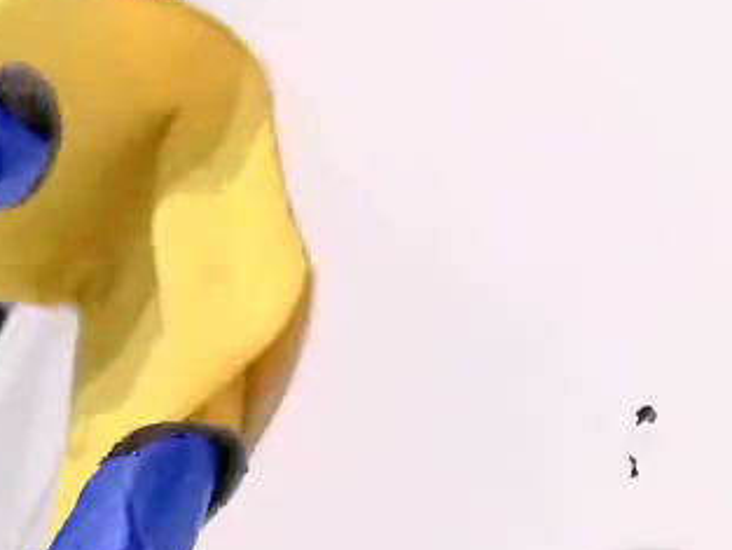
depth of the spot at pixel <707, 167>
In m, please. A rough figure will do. 0.18 meters
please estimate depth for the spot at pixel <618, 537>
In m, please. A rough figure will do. 0.16 meters
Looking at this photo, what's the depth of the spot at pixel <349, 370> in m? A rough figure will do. 0.25 meters
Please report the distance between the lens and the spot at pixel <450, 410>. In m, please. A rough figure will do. 0.21 meters
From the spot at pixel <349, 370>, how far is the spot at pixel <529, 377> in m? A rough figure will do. 0.06 meters
